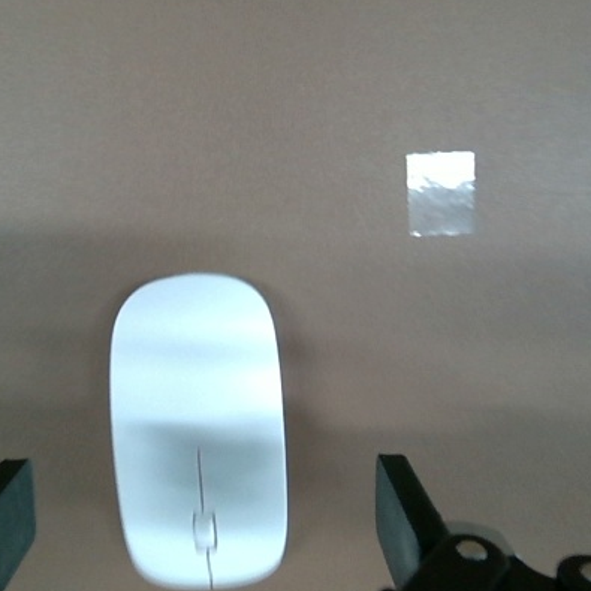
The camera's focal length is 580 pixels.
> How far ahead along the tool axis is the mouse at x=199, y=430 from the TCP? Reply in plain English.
In the gripper's forward direction, the gap from the tips to the mouse at x=199, y=430 measures 4.1 cm.
